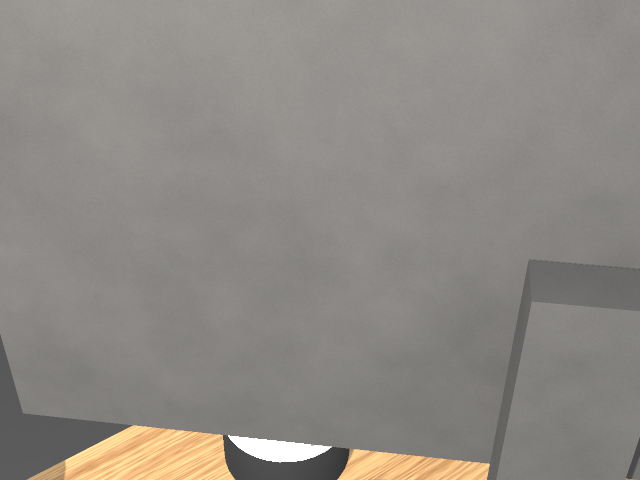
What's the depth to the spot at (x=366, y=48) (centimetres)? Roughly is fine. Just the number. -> 32
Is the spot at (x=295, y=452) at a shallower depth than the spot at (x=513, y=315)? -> No
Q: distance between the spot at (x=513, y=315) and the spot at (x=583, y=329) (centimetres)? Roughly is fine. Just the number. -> 4
